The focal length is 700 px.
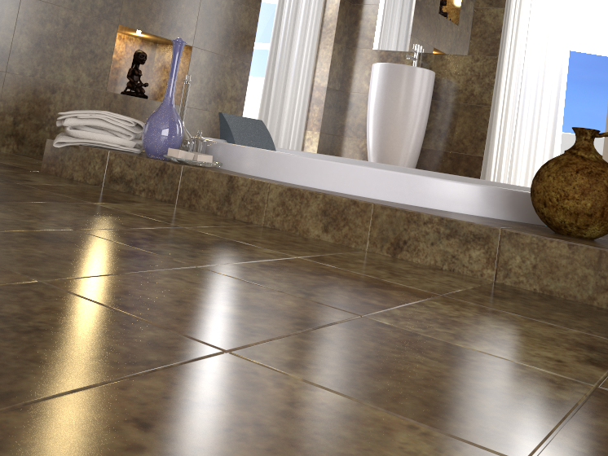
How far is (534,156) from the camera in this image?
4730 millimetres

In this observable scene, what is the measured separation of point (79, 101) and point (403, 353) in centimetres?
288

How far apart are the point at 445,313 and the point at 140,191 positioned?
4.31 ft

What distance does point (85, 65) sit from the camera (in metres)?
3.42

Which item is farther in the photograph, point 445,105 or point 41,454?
point 445,105

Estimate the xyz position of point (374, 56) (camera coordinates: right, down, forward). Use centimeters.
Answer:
(55, -132, 537)

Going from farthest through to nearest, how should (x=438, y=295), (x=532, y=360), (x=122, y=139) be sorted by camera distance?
(x=122, y=139), (x=438, y=295), (x=532, y=360)

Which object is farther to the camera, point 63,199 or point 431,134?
point 431,134

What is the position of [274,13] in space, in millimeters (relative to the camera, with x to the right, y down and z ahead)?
(-243, -1718, 5514)

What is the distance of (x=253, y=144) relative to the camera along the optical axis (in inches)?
130

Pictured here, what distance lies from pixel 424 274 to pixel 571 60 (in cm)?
1923

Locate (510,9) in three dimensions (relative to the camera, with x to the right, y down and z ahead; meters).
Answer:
(1.46, -1.52, 4.77)

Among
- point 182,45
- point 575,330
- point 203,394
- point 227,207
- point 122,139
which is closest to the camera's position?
point 203,394

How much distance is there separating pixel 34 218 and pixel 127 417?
101 cm

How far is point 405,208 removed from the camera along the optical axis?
1.83 meters

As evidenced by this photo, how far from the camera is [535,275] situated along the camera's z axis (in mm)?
1653

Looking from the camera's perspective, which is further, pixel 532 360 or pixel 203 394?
pixel 532 360

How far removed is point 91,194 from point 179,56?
0.54m

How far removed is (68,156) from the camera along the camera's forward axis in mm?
2482

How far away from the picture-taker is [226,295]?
3.69 feet

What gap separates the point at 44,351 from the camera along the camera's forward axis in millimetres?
750

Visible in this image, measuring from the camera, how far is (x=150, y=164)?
7.47 ft

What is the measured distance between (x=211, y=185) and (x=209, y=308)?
1.15 m
